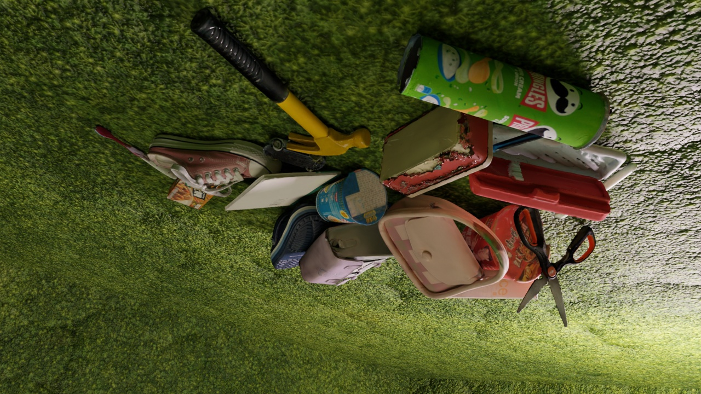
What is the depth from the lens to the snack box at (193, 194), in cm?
104.8
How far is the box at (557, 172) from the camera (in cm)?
70.6
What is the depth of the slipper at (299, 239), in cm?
108.5
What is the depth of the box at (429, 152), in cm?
69.6
